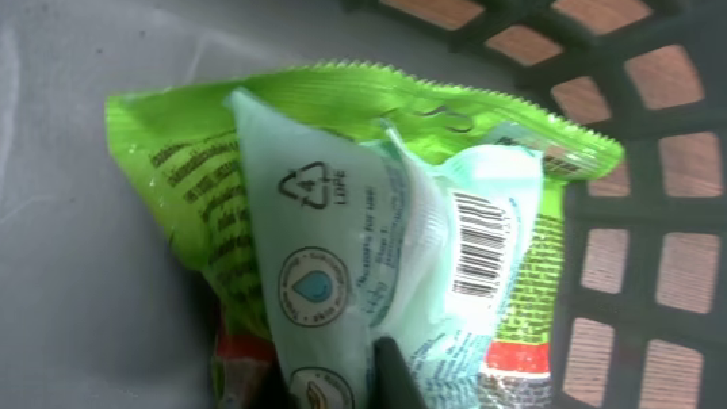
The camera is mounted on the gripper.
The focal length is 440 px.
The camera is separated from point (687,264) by 9.1 inches.
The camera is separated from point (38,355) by 4.0 inches.
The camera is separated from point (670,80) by 9.1 inches.
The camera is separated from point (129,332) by 4.4 inches.
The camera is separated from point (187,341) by 4.6 inches.
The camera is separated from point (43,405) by 4.1 inches.
